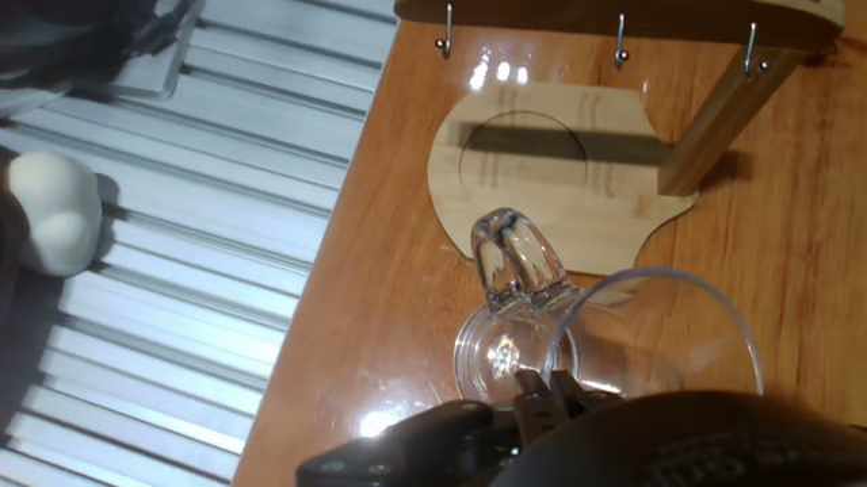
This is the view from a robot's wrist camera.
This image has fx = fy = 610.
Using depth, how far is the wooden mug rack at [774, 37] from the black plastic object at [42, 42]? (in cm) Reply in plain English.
Just about 47.4 centimetres.
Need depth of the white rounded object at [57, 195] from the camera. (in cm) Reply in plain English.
The camera is 43.1 centimetres from the white rounded object at [57, 195].
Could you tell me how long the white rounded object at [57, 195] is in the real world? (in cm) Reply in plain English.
Maybe 9.2 centimetres.
